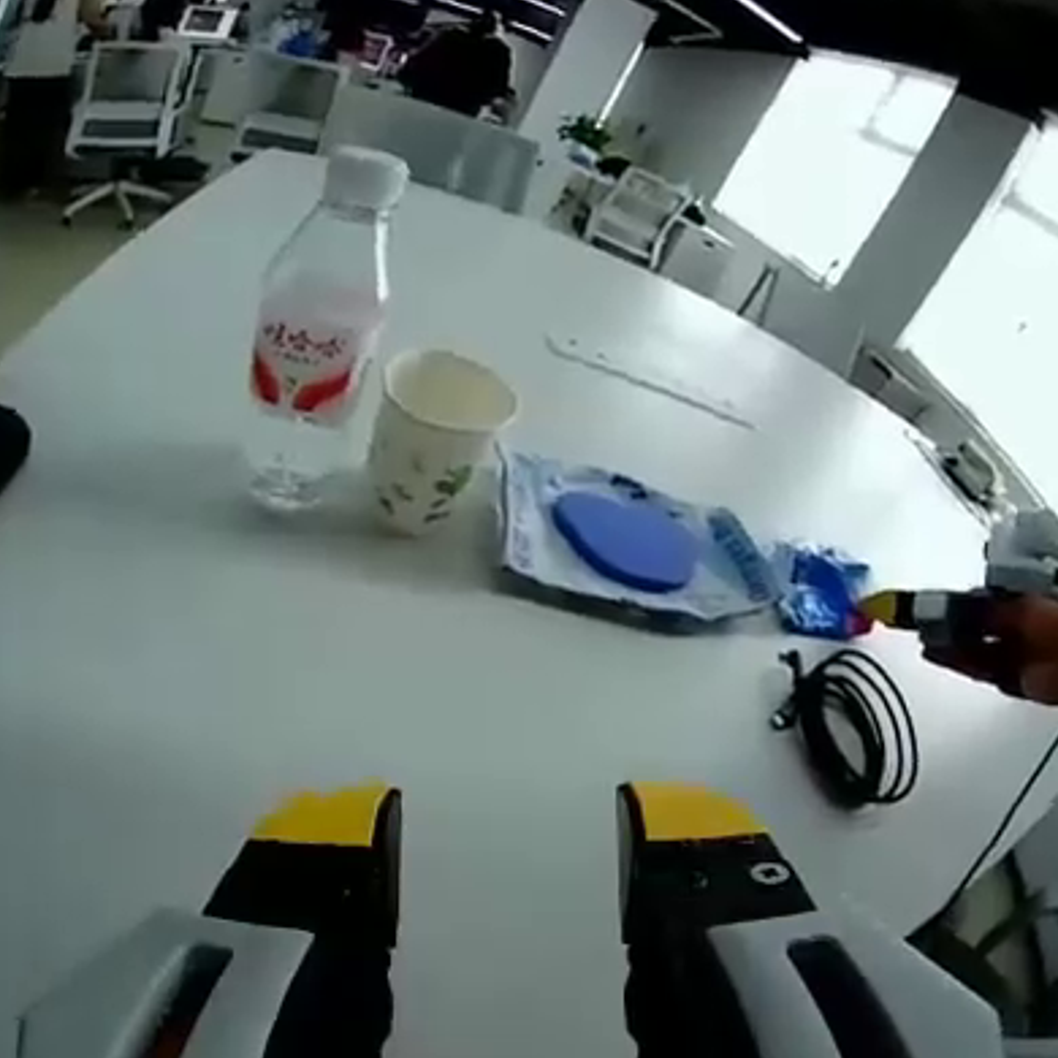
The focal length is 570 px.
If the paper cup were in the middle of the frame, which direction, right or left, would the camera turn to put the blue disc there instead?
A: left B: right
B

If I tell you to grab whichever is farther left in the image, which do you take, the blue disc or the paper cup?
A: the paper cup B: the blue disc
A

